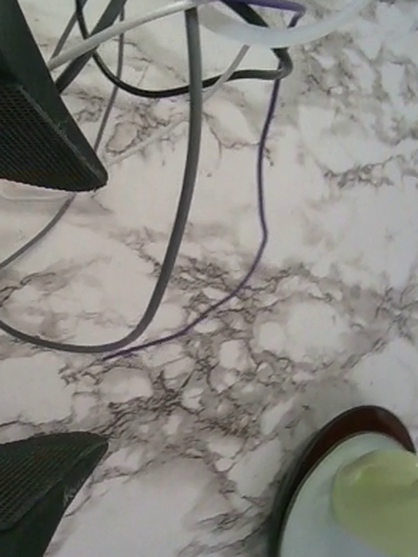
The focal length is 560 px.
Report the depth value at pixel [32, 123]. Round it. I'd say 0.10 meters.
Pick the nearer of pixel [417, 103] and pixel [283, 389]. That would be pixel [283, 389].
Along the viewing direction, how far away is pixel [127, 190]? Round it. 0.35 meters.
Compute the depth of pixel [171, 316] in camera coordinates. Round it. 0.37 meters from the camera.
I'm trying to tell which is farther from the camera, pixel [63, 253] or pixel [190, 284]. pixel [190, 284]
